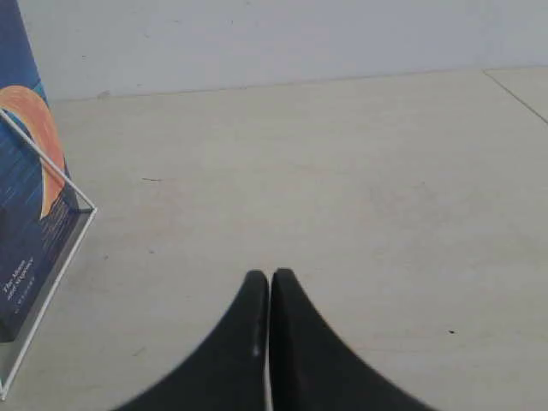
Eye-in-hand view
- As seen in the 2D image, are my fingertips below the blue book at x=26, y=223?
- yes
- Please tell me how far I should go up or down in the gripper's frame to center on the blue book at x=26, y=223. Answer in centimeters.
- down: 6.8 cm
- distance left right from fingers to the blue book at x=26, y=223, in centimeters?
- left: 18.6 cm
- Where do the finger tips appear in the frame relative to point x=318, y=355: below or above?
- above
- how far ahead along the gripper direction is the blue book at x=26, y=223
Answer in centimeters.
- 19.7 cm
